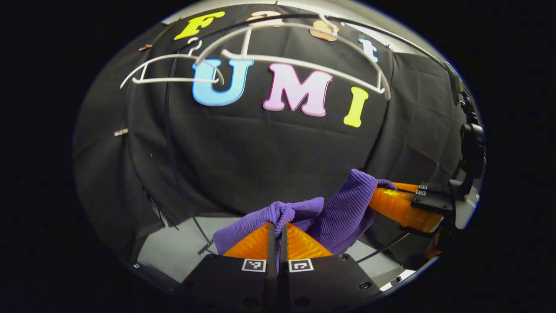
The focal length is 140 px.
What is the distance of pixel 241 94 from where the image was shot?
587 millimetres

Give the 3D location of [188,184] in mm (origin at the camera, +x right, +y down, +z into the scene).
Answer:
(-572, 196, 739)

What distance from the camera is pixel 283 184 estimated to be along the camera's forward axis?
0.841 meters

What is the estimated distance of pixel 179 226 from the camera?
716mm

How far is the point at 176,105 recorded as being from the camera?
0.541 metres

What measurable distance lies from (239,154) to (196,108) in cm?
36.1

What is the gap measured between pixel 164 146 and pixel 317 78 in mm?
960

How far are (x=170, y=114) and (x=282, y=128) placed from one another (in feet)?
2.054

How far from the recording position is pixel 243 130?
0.660m

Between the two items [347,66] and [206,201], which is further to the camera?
[206,201]

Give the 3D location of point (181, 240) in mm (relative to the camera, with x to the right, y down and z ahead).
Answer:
(-675, 656, 619)

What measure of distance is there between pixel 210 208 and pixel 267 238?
95.1 cm

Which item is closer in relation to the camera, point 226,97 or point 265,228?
point 265,228

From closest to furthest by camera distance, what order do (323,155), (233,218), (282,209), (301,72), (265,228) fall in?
(265,228) → (282,209) → (301,72) → (323,155) → (233,218)

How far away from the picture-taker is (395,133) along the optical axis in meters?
0.752

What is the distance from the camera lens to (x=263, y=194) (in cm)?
85.6

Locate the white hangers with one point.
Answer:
(299, 60)

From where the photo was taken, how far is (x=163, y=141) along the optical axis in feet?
2.018
